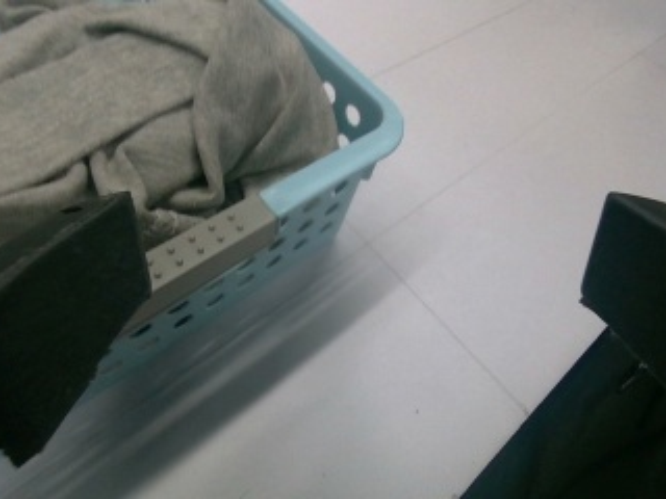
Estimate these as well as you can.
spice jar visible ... No.
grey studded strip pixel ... [211, 244]
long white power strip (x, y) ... Not in the image.
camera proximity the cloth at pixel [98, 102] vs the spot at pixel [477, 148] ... The cloth at pixel [98, 102].
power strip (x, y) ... Power strip not found.
